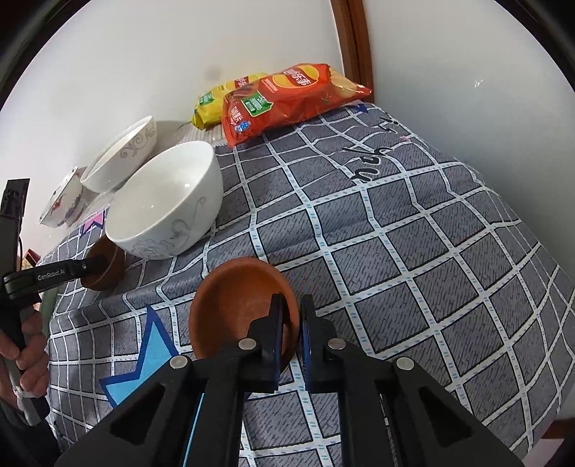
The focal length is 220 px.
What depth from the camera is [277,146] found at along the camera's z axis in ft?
0.822

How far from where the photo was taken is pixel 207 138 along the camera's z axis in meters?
0.314

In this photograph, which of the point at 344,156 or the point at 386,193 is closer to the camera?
the point at 386,193

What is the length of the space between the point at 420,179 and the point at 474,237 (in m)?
0.067

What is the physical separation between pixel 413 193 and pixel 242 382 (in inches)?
6.86

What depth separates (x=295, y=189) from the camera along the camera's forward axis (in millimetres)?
190

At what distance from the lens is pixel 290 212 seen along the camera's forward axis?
156 millimetres

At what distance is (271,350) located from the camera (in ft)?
0.245

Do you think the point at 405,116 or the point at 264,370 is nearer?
the point at 264,370

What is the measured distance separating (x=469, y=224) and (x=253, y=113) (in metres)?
0.248

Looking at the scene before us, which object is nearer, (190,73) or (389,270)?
(389,270)

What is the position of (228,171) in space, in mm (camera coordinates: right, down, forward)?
(-70, -79, 224)

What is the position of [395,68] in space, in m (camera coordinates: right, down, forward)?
(0.203, -0.347, 0.296)

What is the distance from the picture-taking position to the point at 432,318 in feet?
0.357

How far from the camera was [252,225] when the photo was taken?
6.32 inches

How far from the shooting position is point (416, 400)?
46 millimetres

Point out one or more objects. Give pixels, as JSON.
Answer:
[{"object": "brown wooden corner post", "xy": [354, 47]}]

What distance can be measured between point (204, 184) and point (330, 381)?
14.2cm
